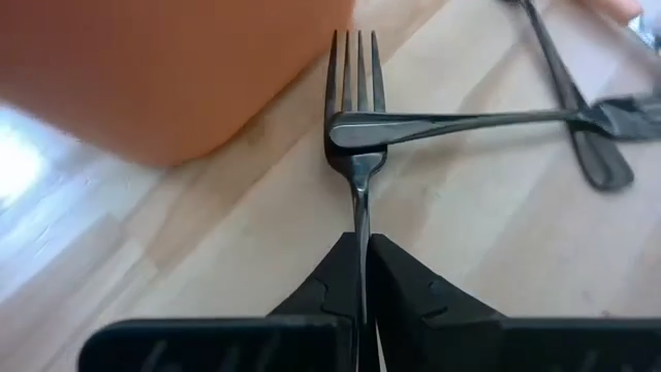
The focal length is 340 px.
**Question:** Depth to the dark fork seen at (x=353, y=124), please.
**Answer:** 12.8 centimetres

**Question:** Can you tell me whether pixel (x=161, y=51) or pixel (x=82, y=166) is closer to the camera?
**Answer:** Pixel (x=161, y=51)

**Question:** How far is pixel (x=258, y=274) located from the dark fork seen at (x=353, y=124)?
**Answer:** 7.0 centimetres

